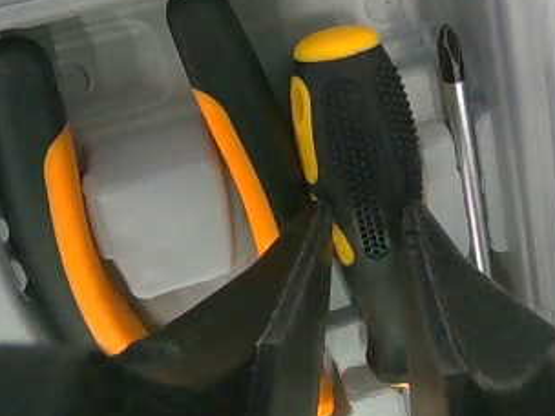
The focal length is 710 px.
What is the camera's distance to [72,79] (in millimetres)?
149

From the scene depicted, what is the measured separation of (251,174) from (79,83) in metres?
0.041

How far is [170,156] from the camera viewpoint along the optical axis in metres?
0.143

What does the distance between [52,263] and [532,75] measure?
0.104 meters

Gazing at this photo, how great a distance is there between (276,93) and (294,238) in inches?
1.69

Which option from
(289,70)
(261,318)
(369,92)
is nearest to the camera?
(261,318)

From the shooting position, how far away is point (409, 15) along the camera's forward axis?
151 millimetres

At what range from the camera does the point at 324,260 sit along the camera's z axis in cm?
12.4

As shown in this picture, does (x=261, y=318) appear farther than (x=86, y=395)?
Yes

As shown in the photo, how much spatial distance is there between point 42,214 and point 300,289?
62 millimetres

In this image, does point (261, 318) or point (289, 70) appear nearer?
point (261, 318)

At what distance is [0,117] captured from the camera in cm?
13.5

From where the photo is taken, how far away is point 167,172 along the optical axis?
0.463ft

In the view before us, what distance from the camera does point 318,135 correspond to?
0.448 ft

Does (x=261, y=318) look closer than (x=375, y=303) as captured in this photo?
Yes

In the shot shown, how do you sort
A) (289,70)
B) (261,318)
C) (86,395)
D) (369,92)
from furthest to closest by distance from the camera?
(289,70) → (369,92) → (261,318) → (86,395)

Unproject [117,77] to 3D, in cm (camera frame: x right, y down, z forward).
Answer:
(-3.3, -2.7, 15.0)

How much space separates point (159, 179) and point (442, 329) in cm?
7.4

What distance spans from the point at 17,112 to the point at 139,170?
24 millimetres

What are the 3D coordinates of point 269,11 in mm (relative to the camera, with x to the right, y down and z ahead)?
(-2, -42, 149)

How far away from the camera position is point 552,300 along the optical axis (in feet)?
0.559

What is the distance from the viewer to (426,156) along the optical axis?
0.152 m

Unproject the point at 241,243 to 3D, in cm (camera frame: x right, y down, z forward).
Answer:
(-0.7, 0.7, 15.0)
